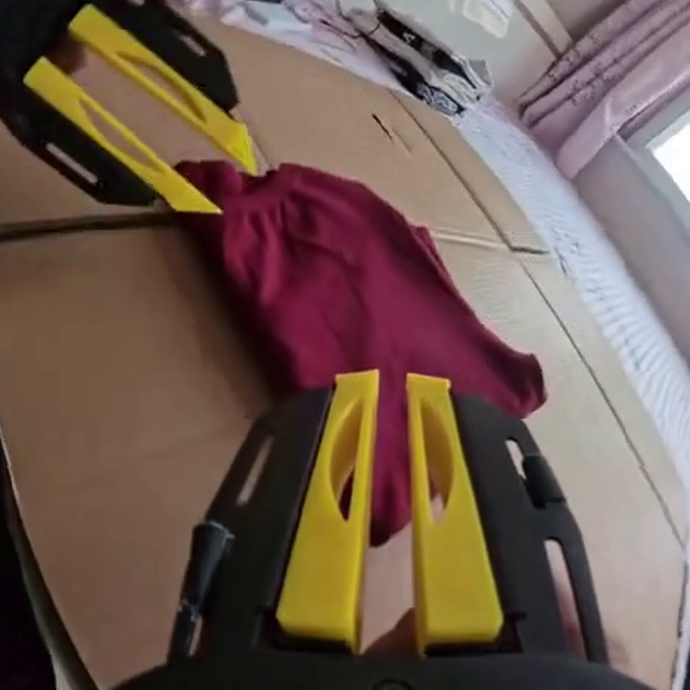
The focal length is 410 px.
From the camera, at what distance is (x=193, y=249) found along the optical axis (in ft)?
1.093

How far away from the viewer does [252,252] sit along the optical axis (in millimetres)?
340

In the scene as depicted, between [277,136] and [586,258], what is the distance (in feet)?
4.261

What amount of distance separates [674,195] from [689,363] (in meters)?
1.010

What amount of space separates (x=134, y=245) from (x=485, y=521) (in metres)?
0.319

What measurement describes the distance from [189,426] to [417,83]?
4.035 feet

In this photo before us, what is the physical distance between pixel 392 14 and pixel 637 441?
4.614 feet

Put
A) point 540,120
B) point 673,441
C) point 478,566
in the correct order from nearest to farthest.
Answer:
point 478,566
point 673,441
point 540,120

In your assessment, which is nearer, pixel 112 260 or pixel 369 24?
pixel 112 260

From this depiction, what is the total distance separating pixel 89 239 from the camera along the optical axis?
0.281 metres

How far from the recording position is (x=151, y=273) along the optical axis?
0.976 feet

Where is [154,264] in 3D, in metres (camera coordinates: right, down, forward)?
(-0.146, -0.063, 0.302)

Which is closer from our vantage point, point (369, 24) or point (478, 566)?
point (478, 566)

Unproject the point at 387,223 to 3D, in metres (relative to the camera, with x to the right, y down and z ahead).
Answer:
(0.047, -0.142, 0.476)

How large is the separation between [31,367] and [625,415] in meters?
0.943

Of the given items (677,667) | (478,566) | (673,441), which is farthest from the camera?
(673,441)

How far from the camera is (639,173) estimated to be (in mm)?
1940

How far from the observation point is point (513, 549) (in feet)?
0.215

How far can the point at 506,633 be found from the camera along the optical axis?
5.3cm

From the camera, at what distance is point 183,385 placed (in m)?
0.263

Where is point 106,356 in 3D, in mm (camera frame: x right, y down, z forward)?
(-151, 4, 243)

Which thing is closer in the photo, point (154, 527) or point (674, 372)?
point (154, 527)

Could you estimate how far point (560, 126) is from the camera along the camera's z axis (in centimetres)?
213.8
